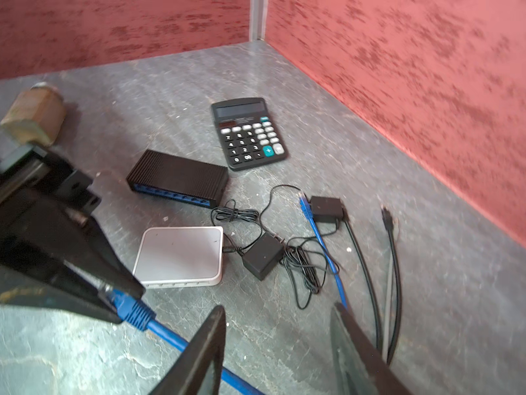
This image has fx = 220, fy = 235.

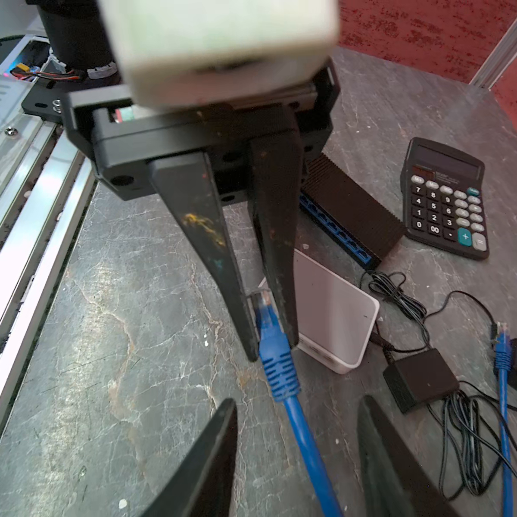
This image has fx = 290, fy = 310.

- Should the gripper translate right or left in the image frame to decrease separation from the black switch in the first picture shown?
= left
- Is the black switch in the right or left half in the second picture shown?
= right
